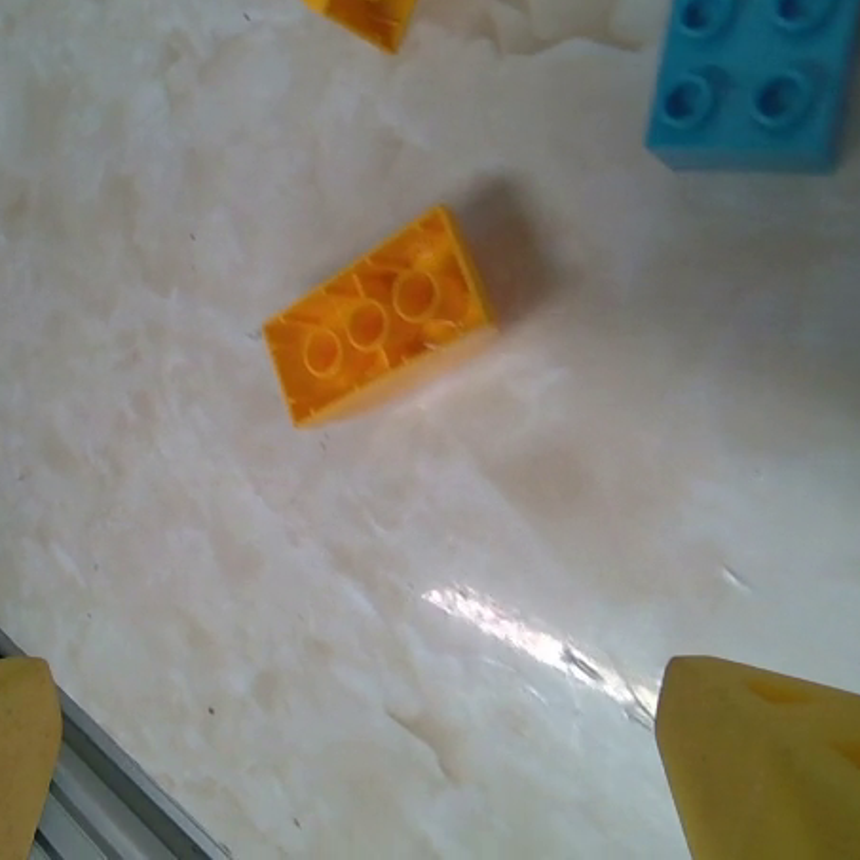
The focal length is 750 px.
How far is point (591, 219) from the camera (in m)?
0.17
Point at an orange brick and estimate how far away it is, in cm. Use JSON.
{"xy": [378, 316], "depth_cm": 19.0}
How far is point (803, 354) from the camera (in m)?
0.15
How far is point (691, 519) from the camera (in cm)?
16.1
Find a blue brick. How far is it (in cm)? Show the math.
Pixel: (752, 54)
Opposite edges: (666, 37), (850, 73)
Size in pixels = √((850 − 666)² + (73 − 37)²) = 187 px
Actual size ≈ 3.3 cm
Depth = focal length × actual size ÷ size in pixels = 750 × 3.3 ÷ 187 = 13.2 cm
